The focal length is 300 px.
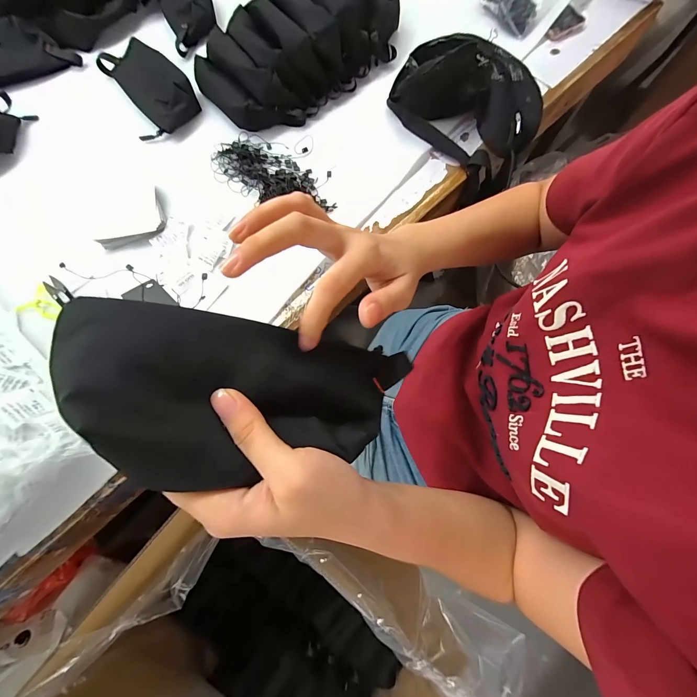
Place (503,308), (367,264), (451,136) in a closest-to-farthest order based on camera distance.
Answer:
(367,264), (503,308), (451,136)

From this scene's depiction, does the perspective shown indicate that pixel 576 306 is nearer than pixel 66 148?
Yes

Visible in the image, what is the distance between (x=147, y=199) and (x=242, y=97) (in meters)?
0.22

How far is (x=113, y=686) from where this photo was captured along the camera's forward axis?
0.60 meters

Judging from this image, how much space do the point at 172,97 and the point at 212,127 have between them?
6.7 centimetres

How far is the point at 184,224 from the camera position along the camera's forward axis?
0.48m

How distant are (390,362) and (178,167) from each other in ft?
1.71

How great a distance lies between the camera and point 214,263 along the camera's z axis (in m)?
0.46

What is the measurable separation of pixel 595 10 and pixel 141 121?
90.3 cm

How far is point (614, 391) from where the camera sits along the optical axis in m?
0.19

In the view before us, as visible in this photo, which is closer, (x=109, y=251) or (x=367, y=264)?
(x=367, y=264)

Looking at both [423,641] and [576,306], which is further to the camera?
[423,641]

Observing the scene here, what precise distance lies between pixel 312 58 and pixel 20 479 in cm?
68.9

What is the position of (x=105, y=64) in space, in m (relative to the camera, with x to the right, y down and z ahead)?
(-0.441, -0.517, 0.553)

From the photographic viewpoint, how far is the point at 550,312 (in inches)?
8.71

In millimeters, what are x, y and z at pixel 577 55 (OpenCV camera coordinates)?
(441, -563, 585)

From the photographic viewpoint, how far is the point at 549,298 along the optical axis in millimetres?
221

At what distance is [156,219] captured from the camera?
0.47 m

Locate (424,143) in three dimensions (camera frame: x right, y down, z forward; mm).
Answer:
(128, -347, 515)

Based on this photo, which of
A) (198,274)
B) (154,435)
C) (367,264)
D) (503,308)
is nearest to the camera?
(154,435)

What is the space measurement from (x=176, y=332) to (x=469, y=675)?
653mm

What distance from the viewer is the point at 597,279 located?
0.649 feet

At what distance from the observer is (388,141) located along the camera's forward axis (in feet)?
1.75
